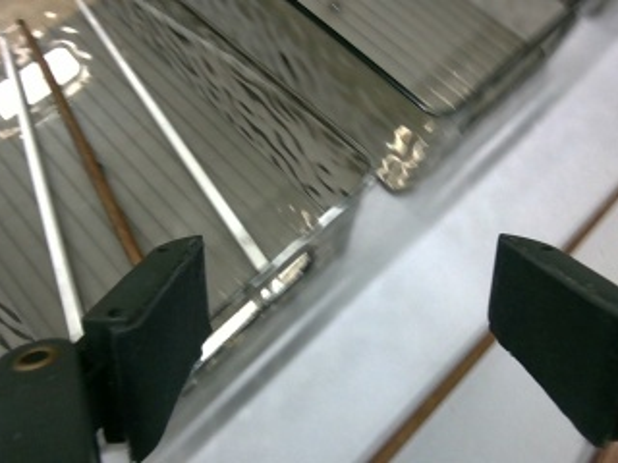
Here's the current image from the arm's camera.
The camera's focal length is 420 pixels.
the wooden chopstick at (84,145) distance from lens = 0.24 m
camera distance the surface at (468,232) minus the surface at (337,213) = 0.08 m
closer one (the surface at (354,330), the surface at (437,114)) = the surface at (437,114)
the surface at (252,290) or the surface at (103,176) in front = the surface at (252,290)
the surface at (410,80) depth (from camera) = 0.26 m
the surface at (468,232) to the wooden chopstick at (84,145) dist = 0.22 m
